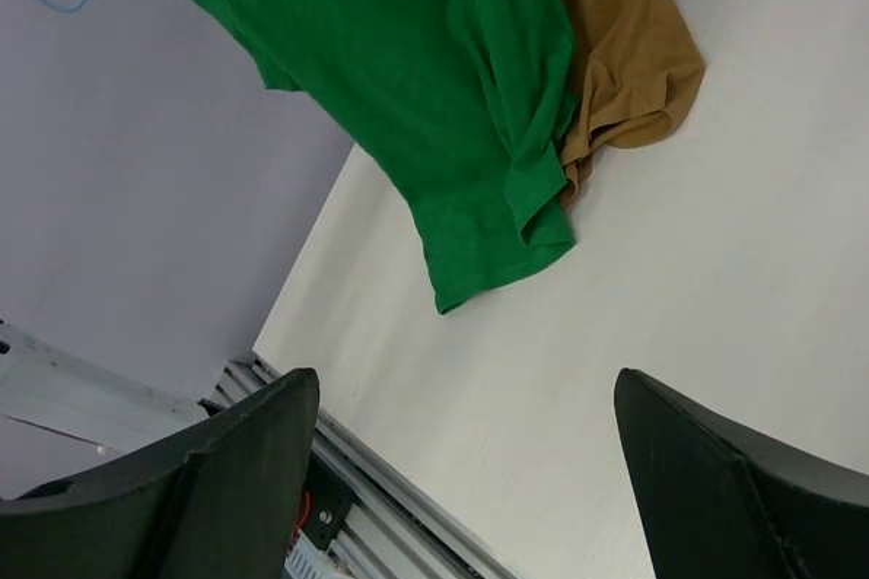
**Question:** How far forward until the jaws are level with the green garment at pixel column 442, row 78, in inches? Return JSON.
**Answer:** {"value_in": 16.3}

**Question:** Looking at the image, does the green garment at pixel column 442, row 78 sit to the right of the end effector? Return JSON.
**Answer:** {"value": false}

